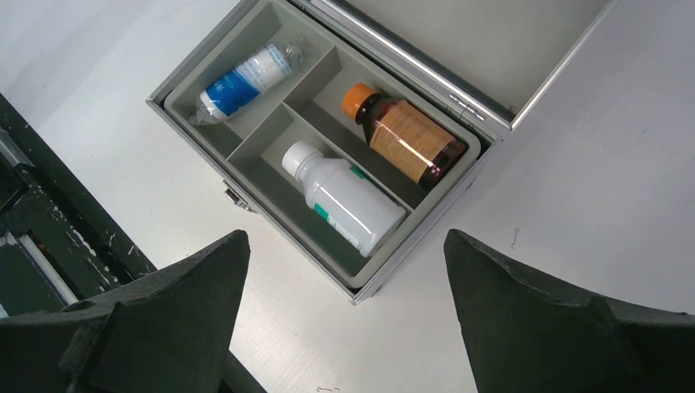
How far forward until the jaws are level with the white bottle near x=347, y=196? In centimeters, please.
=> 8.2 cm
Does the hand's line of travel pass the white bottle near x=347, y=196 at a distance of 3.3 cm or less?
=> No
